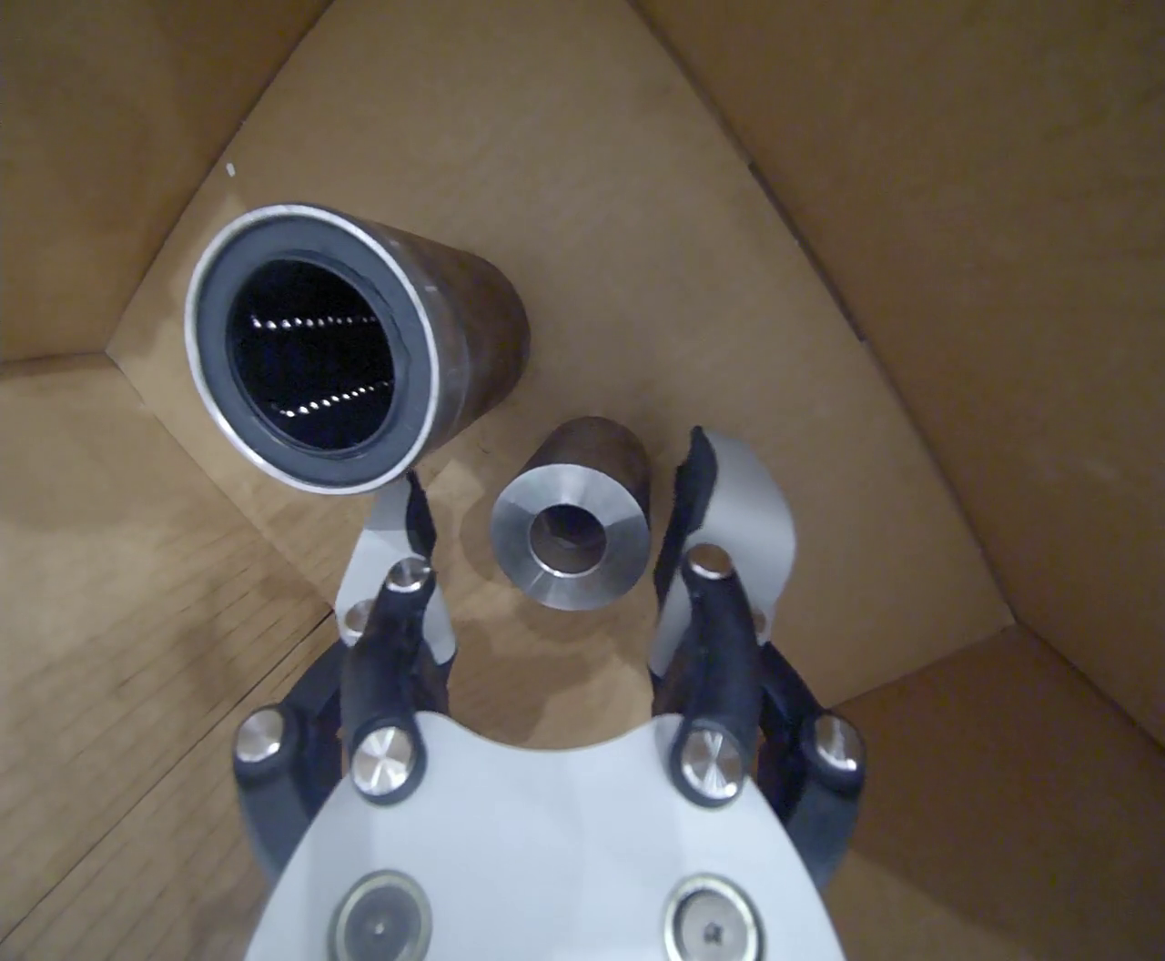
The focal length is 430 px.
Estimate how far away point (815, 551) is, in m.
0.141
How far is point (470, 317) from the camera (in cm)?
8.6
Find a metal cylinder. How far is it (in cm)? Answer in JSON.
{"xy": [568, 529], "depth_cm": 11.2}
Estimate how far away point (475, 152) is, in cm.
12.0
